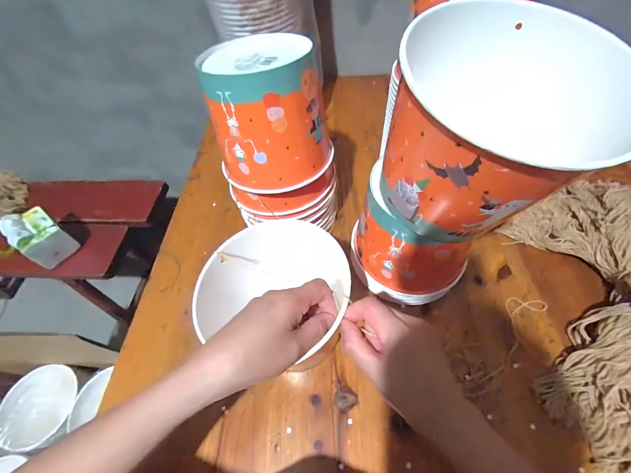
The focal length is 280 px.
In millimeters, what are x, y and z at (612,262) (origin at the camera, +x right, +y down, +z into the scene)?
(402, 35, 375)

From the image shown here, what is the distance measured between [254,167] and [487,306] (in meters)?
0.377

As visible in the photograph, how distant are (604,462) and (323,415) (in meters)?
0.302

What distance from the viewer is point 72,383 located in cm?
65.1

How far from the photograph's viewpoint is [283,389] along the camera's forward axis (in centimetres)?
36.3

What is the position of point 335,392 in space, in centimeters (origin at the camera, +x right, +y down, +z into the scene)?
(2.5, 19.9, 35.4)

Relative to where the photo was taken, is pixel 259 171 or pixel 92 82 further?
pixel 92 82

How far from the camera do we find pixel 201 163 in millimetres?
622

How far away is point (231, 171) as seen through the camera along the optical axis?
0.370m

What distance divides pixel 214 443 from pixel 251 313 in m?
0.225

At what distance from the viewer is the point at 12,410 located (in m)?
0.618

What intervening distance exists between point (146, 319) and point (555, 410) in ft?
1.789

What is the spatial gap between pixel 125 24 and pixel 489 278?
1.005 meters

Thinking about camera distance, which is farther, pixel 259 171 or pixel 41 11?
pixel 41 11

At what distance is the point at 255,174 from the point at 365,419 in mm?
331

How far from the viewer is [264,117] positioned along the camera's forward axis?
0.978ft

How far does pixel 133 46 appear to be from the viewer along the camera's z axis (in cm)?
75.5

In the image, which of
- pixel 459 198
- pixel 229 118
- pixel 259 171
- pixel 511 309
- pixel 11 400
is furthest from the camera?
pixel 11 400

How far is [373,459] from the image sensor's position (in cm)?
31.8

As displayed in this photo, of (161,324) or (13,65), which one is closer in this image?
(161,324)

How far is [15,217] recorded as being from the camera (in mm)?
737

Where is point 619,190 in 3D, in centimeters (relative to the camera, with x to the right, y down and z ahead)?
(45.8, -6.9, 41.8)

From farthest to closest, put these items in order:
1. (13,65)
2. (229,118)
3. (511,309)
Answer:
(13,65)
(511,309)
(229,118)
